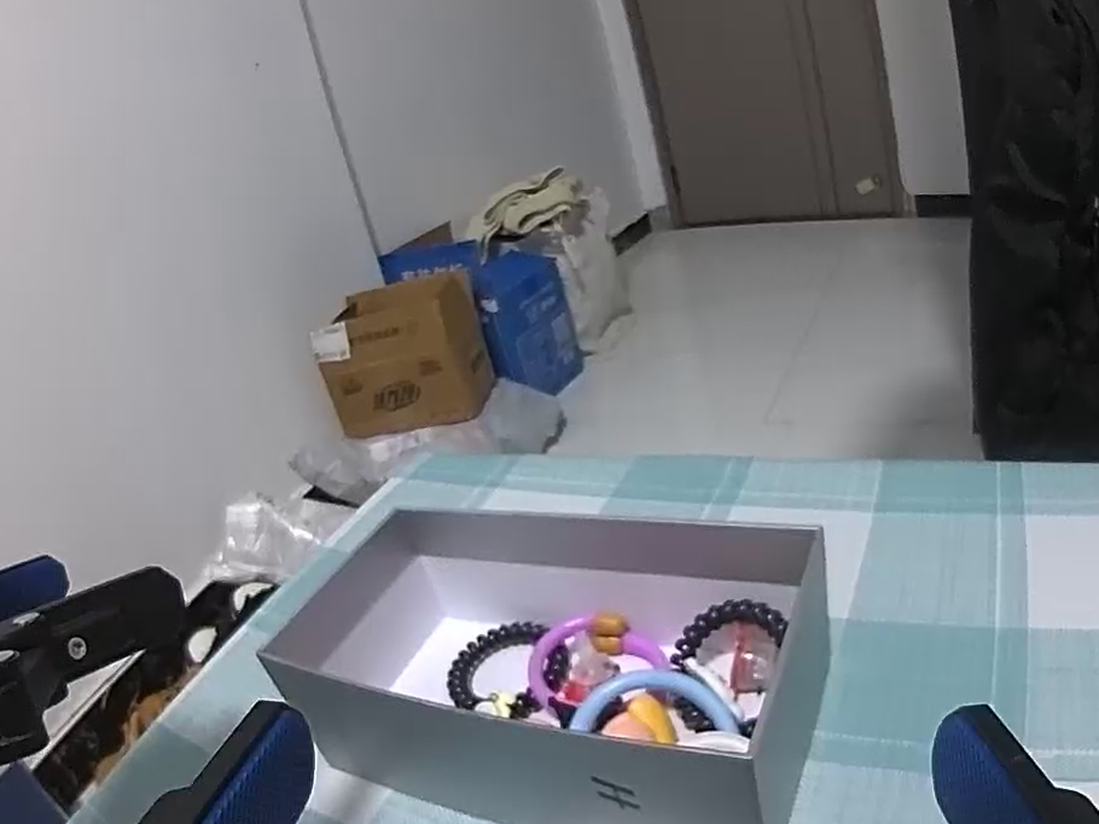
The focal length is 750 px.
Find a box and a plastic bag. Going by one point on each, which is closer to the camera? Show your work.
Box: pixel (364, 659), depth ~ 29.1 cm
Plastic bag: pixel (518, 419), depth ~ 130.4 cm
Depths: 29.1 < 130.4
Closer to the camera: box
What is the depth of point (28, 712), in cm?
10.0
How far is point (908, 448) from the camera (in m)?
1.142
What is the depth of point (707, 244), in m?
2.353
